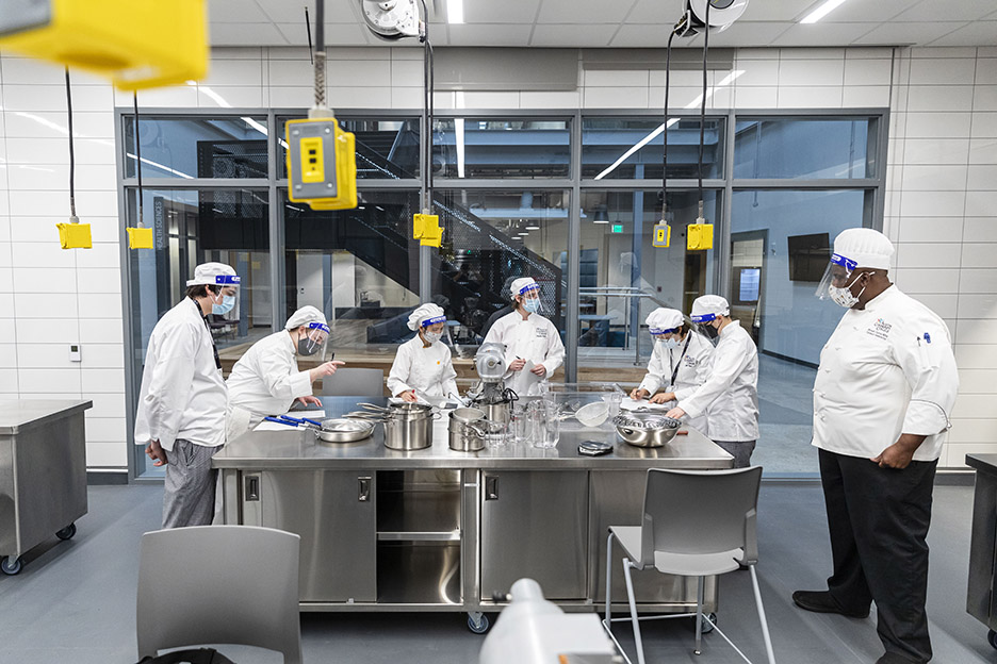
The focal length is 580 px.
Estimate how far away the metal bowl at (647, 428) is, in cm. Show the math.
Opposite edges: (612, 421), (680, 427)
Physical size ≈ 29.9 cm
Size in the image = √((680 - 612)² + (427 - 421)²) = 68 px
Distance = focal length · physical size / size in the image = 580 · 29.9 / 68 = 255.0 cm
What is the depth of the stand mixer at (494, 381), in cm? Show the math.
Opposite edges: (500, 343), (492, 429)
Physical size ≈ 42.2 cm
Size in the image = √((500 - 492)² + (429 - 343)²) = 86 px
Distance = focal length · physical size / size in the image = 580 · 42.2 / 86 = 284.6 cm
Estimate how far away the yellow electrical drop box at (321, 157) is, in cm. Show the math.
Opposite edges: (321, 117), (321, 210)
Physical size ≈ 18.2 cm
Size in the image = 210 - 117 = 93 px
Distance = focal length · physical size / size in the image = 580 · 18.2 / 93 = 113.5 cm
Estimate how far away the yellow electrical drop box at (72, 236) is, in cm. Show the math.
Opposite edges: (58, 235), (91, 235)
Physical size ≈ 17.6 cm
Size in the image = 91 - 58 = 33 px
Distance = focal length · physical size / size in the image = 580 · 17.6 / 33 = 309.3 cm
